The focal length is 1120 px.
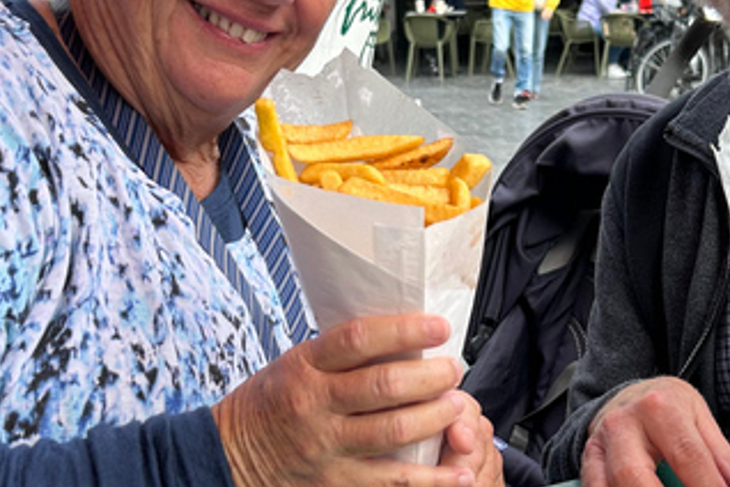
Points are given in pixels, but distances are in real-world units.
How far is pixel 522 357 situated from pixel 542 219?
40cm

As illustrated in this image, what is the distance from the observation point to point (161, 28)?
1.57m

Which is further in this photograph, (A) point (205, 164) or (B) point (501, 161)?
(B) point (501, 161)

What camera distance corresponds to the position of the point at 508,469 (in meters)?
2.25

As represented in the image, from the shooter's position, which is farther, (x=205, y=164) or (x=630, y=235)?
(x=630, y=235)

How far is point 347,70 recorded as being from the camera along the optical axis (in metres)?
1.65

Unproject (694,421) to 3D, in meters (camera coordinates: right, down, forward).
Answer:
(0.49, 0.27, 1.65)

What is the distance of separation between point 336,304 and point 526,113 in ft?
36.3

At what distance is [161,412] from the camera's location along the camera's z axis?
140cm

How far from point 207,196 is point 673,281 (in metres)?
0.94

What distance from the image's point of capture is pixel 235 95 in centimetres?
159

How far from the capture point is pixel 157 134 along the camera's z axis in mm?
1651

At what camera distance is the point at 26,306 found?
1.34 metres

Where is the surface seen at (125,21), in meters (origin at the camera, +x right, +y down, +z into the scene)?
(-0.32, -0.31, 1.59)

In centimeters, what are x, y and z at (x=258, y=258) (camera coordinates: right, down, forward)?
(-15, 2, 172)

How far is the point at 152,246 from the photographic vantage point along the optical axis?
1433 millimetres

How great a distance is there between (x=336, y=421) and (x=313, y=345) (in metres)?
0.08

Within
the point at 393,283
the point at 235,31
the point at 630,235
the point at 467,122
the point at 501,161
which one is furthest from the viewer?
the point at 467,122

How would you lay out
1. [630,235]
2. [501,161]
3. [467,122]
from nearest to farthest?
[630,235], [501,161], [467,122]

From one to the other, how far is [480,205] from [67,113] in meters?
0.51

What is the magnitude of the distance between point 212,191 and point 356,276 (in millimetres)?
501

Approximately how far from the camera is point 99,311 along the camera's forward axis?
1390mm

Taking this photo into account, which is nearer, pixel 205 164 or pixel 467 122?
pixel 205 164
